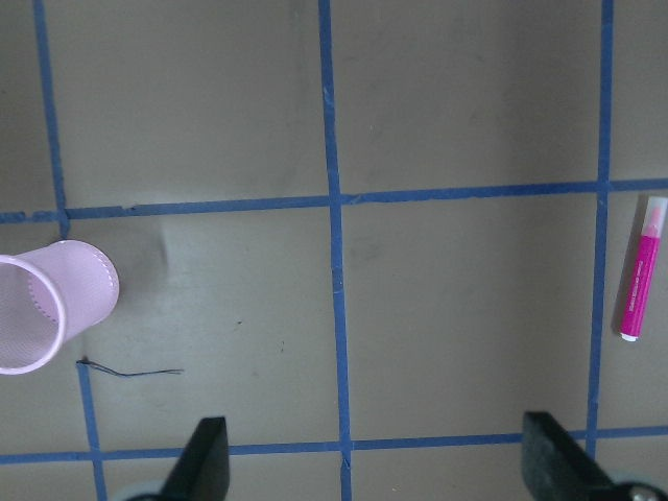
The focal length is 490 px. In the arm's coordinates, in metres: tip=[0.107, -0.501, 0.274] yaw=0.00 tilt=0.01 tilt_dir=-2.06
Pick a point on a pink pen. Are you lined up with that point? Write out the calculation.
Pink pen: pixel (654, 216)
Spot straight below the gripper: (353, 279)
Offset right in the picture ≈ 0.266 m
Offset up in the picture ≈ 0.053 m
Picture right, in the arm's axes = (cos(yaw), sin(yaw)) = (cos(0.00), sin(0.00)) = (1.000, 0.000)
Picture up, in the arm's axes = (-sin(yaw), cos(yaw)) = (0.000, 1.000)
Move = offset right × picture right + offset up × picture up = 0.266 × (1.000, 0.000) + 0.053 × (0.000, 1.000) = (0.266, 0.053) m
Goal = tip + move = (0.107, -0.501) + (0.266, 0.053) = (0.373, -0.448) m
Distance to move = √(0.266² + 0.053²) = 0.271 m
Lined up (within 0.02 m)? 0.271 ≥ 0.02, so no
